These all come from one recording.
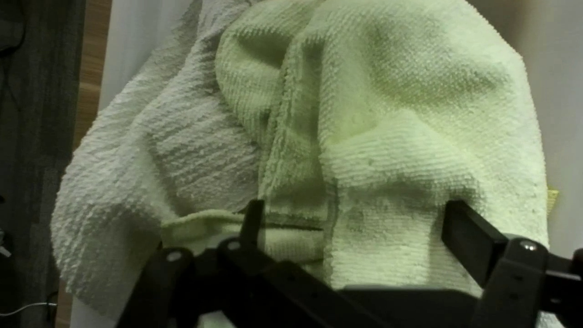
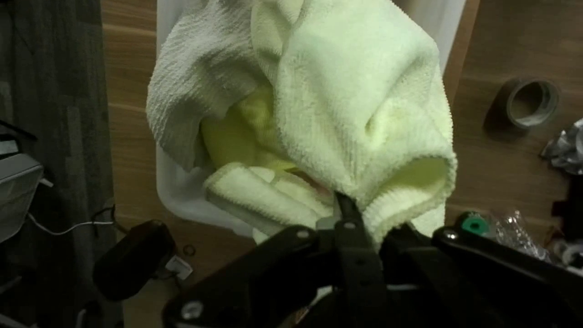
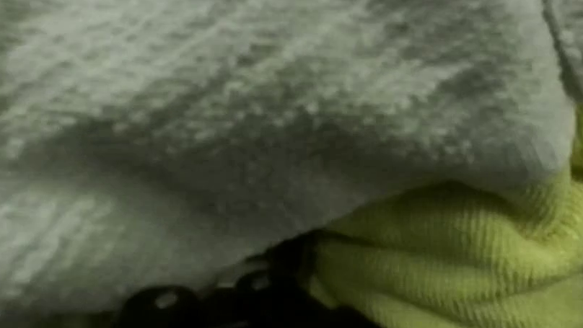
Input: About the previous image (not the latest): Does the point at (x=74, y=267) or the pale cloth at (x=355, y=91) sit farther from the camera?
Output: the point at (x=74, y=267)
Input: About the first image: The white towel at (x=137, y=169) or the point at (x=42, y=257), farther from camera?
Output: That would be the point at (x=42, y=257).
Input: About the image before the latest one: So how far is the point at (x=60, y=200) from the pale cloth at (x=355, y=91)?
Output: It comes to 2.073m.
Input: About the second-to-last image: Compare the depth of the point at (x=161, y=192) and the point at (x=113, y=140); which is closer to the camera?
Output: Closer: the point at (x=161, y=192)
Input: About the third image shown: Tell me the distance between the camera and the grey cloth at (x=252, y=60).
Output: It's about 0.084m away.
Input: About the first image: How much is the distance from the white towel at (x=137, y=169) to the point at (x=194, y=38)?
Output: ~0.087m
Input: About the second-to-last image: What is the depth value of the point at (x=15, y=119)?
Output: The depth is 1.649m.
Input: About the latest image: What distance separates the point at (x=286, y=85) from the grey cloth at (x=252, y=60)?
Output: About 0.007m.
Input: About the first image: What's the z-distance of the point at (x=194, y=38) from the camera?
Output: About 0.199m from the camera.
